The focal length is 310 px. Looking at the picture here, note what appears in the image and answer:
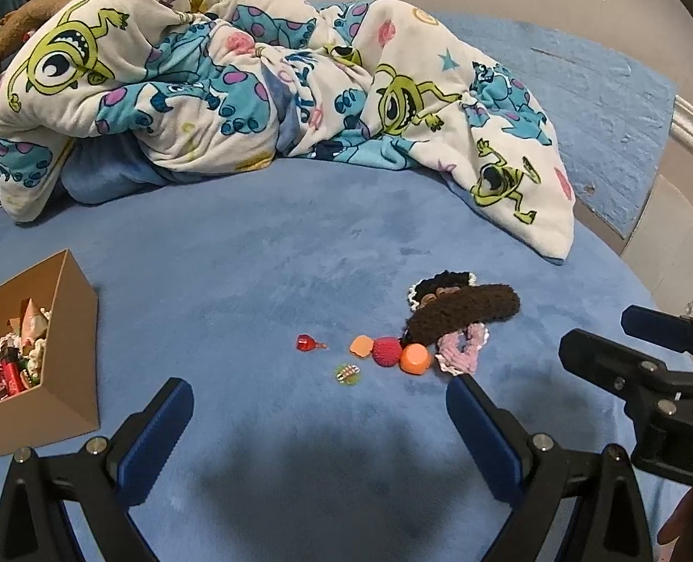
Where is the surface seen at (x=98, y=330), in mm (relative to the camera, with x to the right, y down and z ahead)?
(-265, 52, 249)

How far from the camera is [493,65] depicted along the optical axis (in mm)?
538

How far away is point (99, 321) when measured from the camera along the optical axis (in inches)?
10.15

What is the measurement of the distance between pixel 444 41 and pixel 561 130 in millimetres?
346

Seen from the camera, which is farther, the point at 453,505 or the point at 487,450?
the point at 453,505

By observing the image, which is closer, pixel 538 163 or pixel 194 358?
pixel 194 358

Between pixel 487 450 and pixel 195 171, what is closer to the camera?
pixel 487 450

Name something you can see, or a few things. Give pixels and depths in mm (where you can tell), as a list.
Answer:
- red ball (386, 350): 242 mm
- green clip (347, 373): 236 mm
- bunched cartoon-print blanket (255, 79): 443 mm
- pink crocheted scrunchie (462, 352)
- dark brown fuzzy hair band (462, 312)
- brown cardboard box (57, 404)

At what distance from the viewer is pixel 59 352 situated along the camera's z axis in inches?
6.26

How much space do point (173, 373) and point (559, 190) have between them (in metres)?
0.536

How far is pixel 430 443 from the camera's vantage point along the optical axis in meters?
0.200

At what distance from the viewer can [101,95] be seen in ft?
0.978

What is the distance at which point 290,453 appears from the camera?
7.54 inches

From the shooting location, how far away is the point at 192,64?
16.01 inches

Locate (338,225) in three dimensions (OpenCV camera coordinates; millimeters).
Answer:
(-10, -71, 390)

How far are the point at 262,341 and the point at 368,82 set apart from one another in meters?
0.562

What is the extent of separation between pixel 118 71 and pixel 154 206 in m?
0.252

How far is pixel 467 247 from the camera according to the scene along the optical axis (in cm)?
36.9
